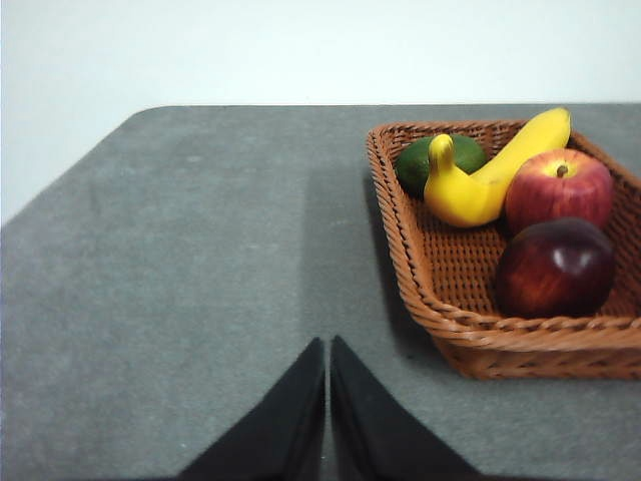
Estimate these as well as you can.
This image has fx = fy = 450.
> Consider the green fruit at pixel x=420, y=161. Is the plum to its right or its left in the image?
right
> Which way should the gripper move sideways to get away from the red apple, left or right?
left
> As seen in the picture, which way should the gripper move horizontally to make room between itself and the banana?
left
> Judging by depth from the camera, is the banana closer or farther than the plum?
farther
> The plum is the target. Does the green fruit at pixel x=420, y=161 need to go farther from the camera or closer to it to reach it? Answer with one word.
closer
